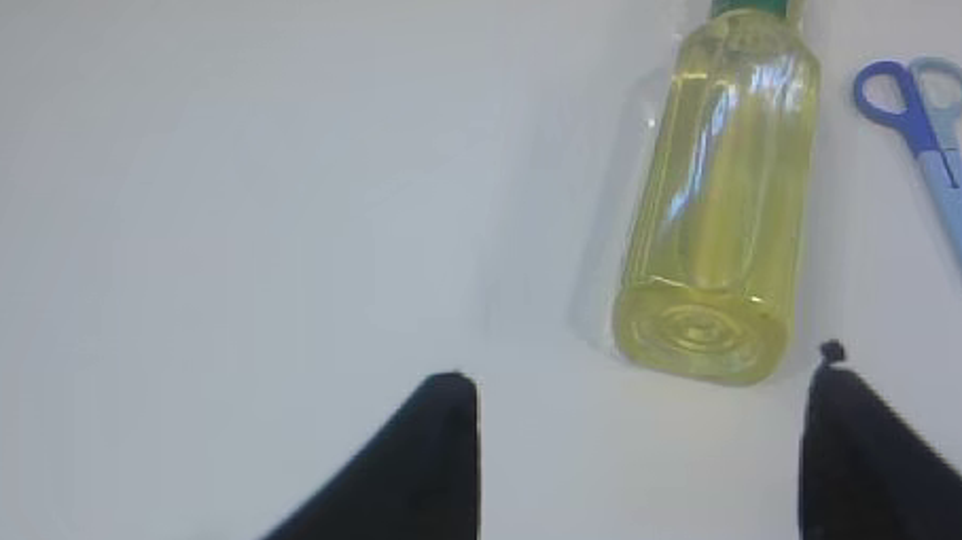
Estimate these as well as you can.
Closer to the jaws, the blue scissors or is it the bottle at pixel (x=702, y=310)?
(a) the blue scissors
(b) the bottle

b

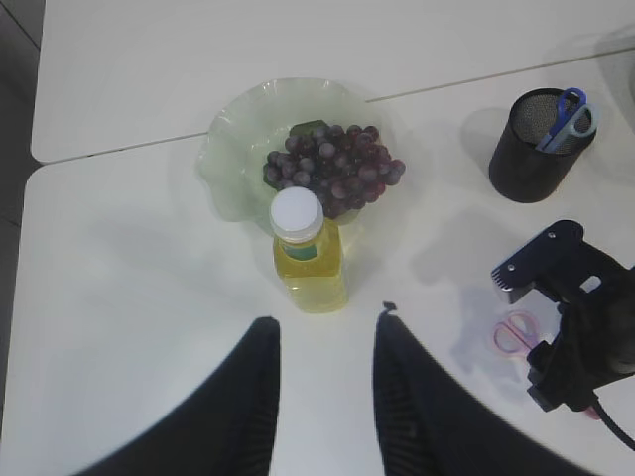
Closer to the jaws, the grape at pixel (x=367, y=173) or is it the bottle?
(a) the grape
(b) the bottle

b

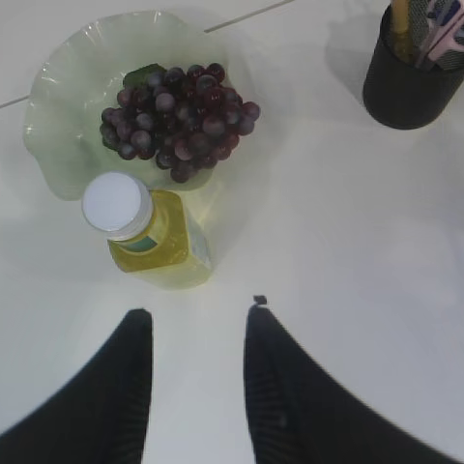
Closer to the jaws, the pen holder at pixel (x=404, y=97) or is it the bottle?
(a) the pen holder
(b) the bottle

b

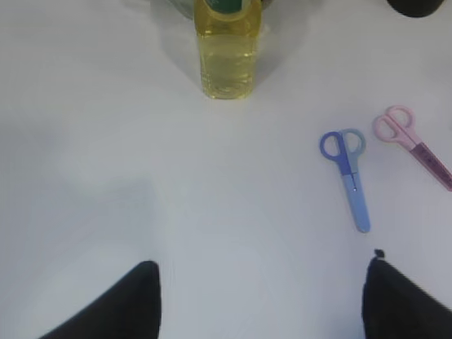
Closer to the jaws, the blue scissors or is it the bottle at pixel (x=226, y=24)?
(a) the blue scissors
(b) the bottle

b

